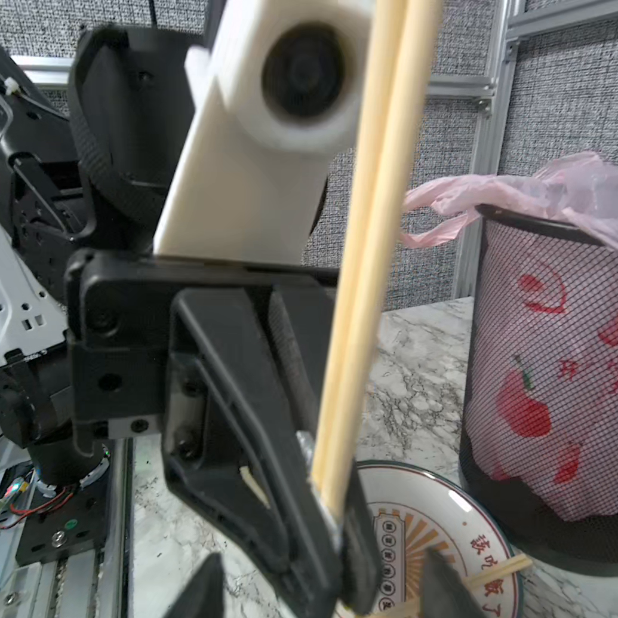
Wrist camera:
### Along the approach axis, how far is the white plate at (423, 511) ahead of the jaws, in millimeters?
221 millimeters or so.

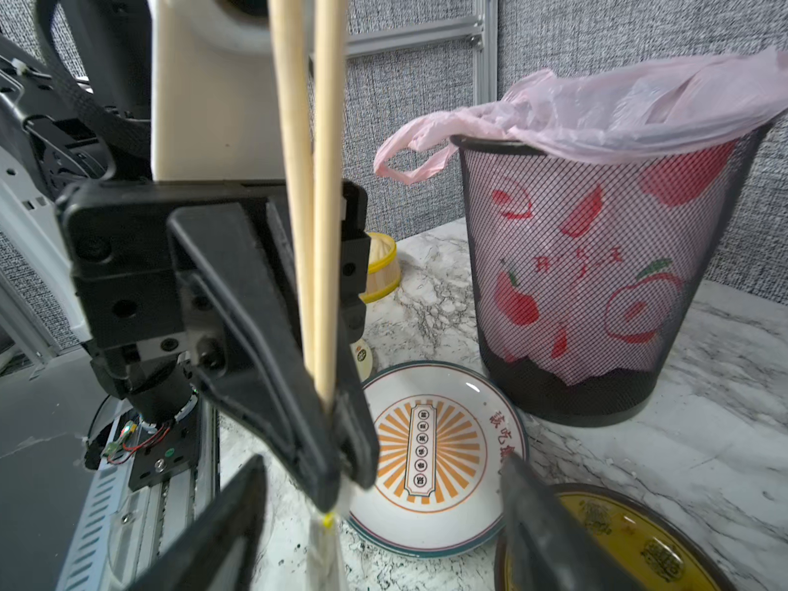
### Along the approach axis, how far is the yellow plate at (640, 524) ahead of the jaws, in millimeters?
90 millimeters or so.

